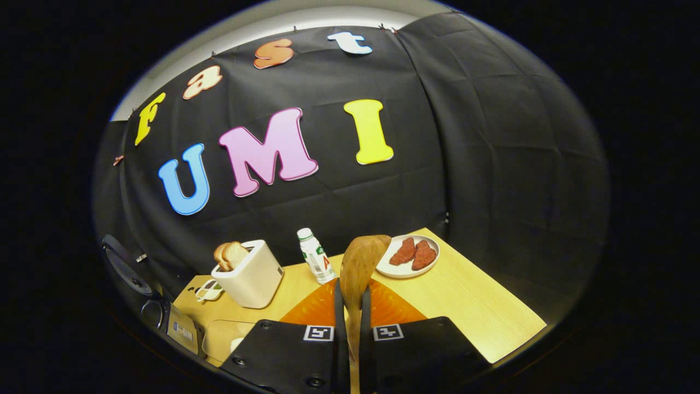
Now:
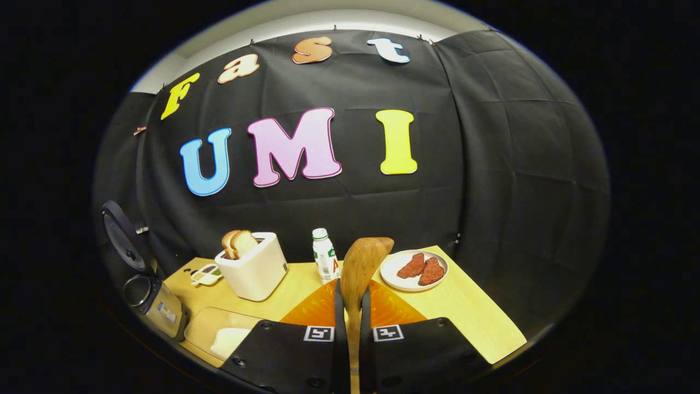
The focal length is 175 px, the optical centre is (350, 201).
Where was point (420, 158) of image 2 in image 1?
[395, 144]
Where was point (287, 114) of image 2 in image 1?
[256, 120]
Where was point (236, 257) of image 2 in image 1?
[230, 268]
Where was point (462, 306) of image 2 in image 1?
[460, 287]
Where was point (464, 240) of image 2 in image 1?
[453, 219]
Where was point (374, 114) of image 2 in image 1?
[342, 106]
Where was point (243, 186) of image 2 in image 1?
[224, 199]
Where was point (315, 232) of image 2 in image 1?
[300, 232]
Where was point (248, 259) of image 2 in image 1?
[242, 269]
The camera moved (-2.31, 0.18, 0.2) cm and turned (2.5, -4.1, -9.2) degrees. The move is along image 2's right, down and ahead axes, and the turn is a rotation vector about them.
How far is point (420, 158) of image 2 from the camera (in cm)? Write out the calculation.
In image 1: (395, 144)
Lens distortion: too large to triangulate
Depth by eye ≈ 70.3 cm
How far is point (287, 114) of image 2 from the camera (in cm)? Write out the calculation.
In image 1: (256, 120)
Lens distortion: too large to triangulate
Depth by eye ≈ 60.4 cm
